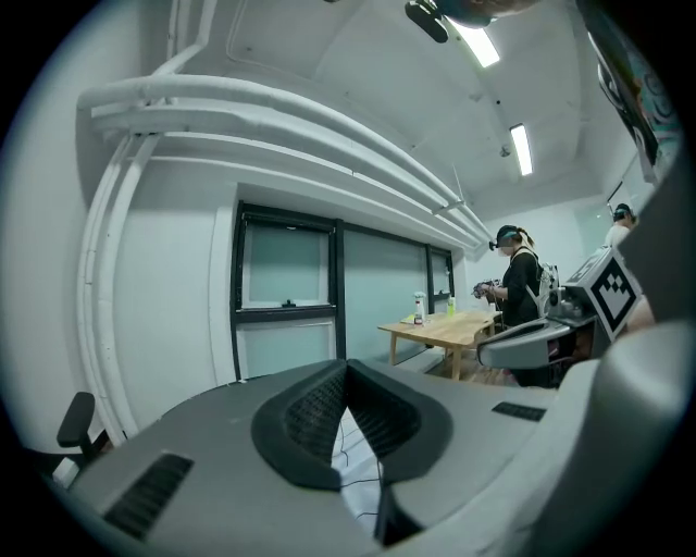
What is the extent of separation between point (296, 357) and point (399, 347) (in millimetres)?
1340

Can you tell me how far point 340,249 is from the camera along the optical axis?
1.569m

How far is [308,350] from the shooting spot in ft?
4.545

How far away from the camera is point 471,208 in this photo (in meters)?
3.352

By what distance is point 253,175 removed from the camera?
3.068 feet

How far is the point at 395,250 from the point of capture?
83.58 inches

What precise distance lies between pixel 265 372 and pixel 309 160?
1696mm

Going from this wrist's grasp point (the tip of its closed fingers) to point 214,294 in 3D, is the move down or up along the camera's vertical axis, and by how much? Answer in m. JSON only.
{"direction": "down", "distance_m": 0.052}

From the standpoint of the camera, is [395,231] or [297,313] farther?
[395,231]

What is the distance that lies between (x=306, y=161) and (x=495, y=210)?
4.341 meters

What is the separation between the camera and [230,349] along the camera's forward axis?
859mm

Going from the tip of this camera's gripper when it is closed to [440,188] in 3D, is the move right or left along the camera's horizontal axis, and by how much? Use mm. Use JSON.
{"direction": "right", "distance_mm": 890}

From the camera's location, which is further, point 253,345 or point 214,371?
point 253,345

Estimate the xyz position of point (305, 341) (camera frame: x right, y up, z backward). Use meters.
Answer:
(-0.372, -0.583, -1.378)

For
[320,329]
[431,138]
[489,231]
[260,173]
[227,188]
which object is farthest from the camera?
[489,231]

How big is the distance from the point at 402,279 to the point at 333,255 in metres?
1.090

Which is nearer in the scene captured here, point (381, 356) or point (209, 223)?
point (209, 223)

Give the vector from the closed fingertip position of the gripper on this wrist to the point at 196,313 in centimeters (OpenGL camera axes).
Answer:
(-84.8, -16.0, -60.3)

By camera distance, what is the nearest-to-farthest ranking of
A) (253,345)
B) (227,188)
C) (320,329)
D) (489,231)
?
(227,188) < (253,345) < (320,329) < (489,231)

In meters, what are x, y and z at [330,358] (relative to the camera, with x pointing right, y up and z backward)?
(-0.165, -0.812, -1.499)

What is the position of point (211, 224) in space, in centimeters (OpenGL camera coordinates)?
(-80.4, 30.3, -79.0)

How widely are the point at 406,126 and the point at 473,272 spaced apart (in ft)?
10.417

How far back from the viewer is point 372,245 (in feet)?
6.223

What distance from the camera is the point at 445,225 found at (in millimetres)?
2282

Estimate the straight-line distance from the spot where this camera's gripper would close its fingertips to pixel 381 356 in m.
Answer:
1.969

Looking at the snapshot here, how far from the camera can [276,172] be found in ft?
3.362

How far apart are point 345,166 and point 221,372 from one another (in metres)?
1.587
